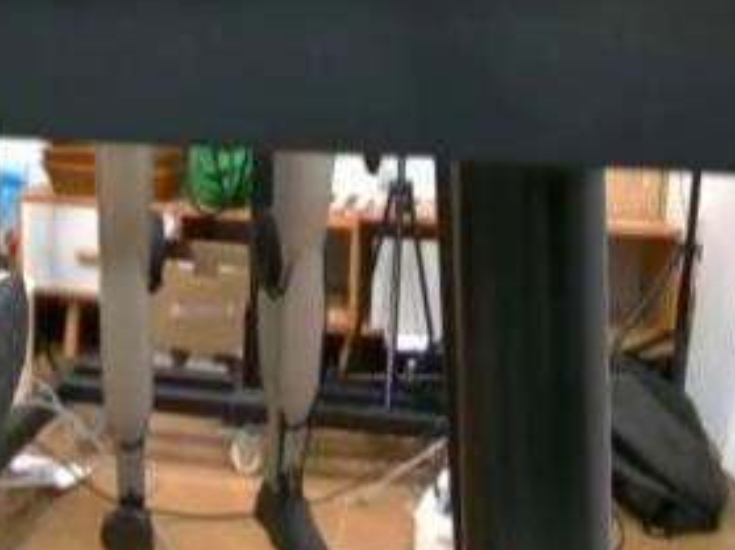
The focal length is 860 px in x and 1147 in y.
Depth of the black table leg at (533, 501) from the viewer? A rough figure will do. 26 cm or so.
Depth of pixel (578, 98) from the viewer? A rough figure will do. 19 cm or so.
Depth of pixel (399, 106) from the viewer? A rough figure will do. 19 cm or so.
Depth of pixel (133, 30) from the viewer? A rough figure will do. 19 cm or so.
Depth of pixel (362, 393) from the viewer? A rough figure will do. 201 cm or so.
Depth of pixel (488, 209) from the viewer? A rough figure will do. 24 cm or so.
